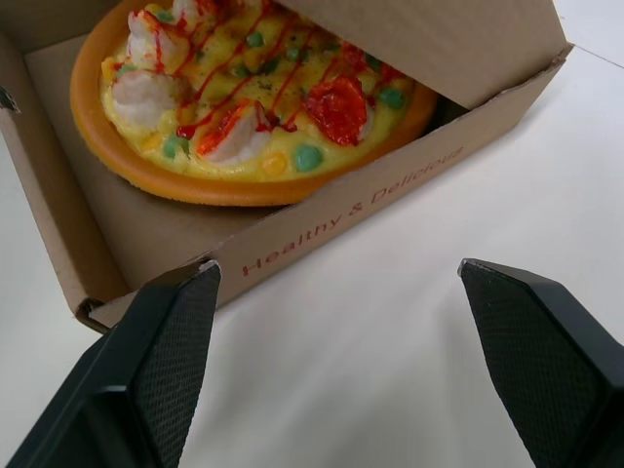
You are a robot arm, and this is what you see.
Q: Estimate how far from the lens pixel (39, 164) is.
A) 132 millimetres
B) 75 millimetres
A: A)
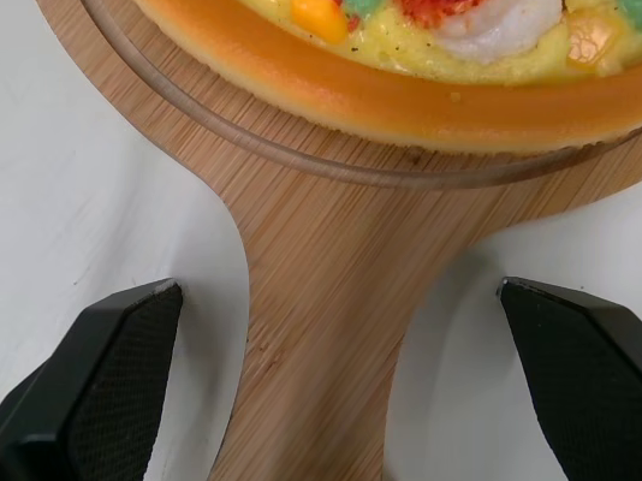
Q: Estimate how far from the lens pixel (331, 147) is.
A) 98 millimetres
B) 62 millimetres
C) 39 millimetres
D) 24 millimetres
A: A)
